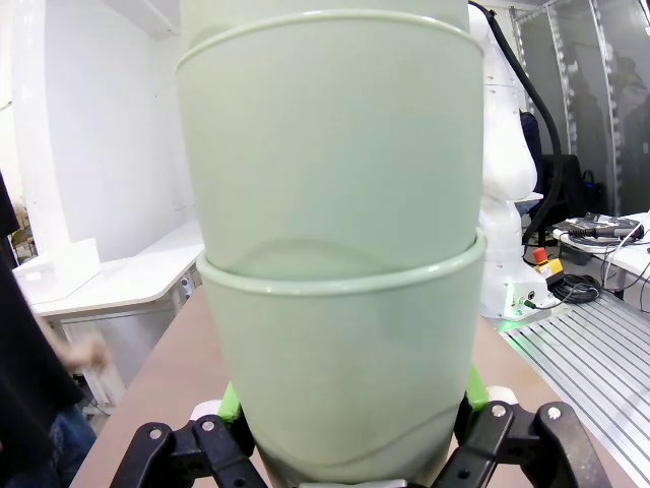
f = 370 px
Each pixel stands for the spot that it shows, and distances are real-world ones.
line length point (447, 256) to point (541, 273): 988 mm
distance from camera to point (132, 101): 2480 mm
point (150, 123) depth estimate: 2859 mm
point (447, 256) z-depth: 79 mm
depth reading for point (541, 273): 889 mm
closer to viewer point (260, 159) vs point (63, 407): point (260, 159)
